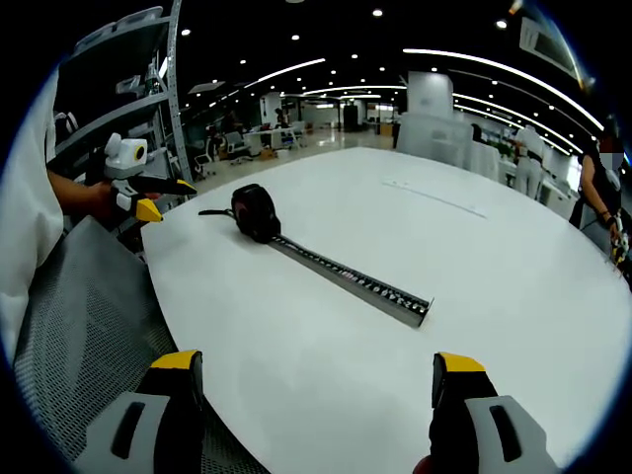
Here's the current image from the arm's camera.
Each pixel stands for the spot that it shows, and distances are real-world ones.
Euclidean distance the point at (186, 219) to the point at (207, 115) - 240in
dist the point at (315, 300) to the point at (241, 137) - 211in
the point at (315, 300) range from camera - 8in
